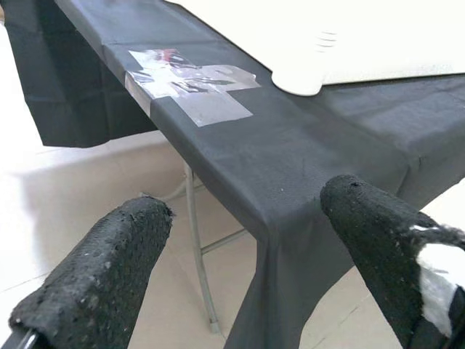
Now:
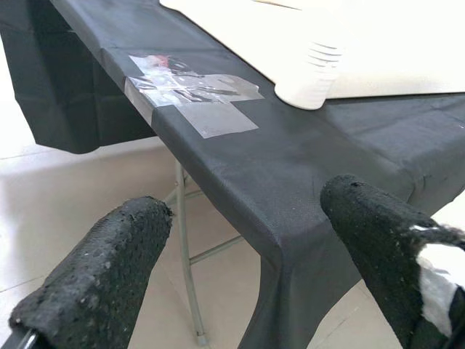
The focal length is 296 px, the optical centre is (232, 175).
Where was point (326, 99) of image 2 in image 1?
[323, 86]
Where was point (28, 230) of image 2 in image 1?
[46, 225]
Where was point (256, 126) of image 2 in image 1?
[251, 114]
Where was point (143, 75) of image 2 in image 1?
[142, 69]
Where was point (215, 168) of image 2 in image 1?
[209, 154]
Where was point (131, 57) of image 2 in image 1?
[130, 52]
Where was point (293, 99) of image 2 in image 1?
[290, 87]
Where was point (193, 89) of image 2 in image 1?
[190, 80]
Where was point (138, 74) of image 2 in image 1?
[137, 68]
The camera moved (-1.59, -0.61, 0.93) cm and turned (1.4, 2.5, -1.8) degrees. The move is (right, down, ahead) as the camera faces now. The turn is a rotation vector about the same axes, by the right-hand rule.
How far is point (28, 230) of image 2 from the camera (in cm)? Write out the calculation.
Match in image 1: (46, 225)
Lens distortion: small
With the camera's turn undone = (46, 225) rotated by (-1.4, -2.5, 1.8) degrees = (25, 228)
Disparity in x = 25 - 28 = -3 px, too small to triangulate
Depth ~ 89.7 cm
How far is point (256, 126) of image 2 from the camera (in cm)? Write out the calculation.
Match in image 1: (251, 114)
Lens distortion: small
With the camera's turn undone = (251, 114) rotated by (-1.4, -2.5, 1.8) degrees = (240, 122)
Disparity in x = 240 - 256 = -16 px
Pixels from centre = 240 - 232 = 8 px
Depth = (focal length * move right - pixels from centre * move ahead) / disparity = (296 * (-1.59) - 8 * 0.93) / (-16) = (-470.64 - 7.44) / (-16) = -478.08 / (-16) = 29.9 cm
